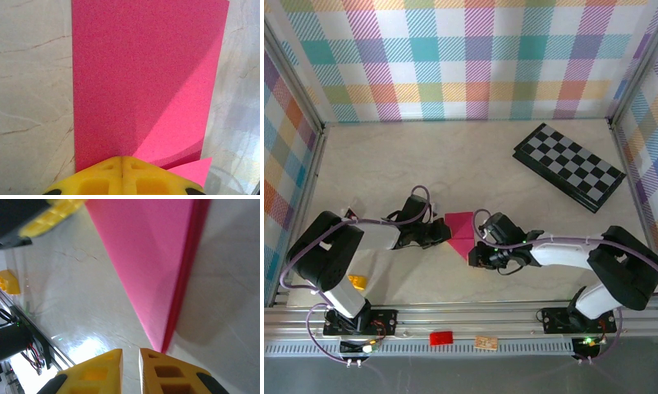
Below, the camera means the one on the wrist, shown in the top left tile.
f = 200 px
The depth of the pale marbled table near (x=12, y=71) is 2 inches.
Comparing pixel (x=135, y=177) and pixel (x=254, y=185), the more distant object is pixel (x=254, y=185).
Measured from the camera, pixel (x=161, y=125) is 4 inches away.
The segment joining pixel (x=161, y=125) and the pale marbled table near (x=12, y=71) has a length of 3 inches.
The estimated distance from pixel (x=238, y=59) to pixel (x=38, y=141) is 7 inches.
